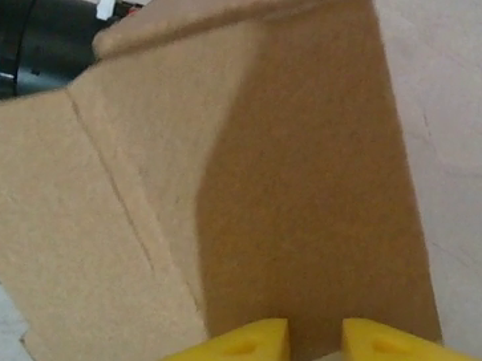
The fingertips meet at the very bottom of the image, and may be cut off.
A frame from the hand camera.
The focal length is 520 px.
Q1. For a straight-on approach to the paper box @ (213, 185), what lateral and vertical repositioning does the gripper need first?
A1. Left: 16 mm, up: 31 mm.

Q2. Estimate depth: the paper box @ (213, 185).
A2. 83 mm.

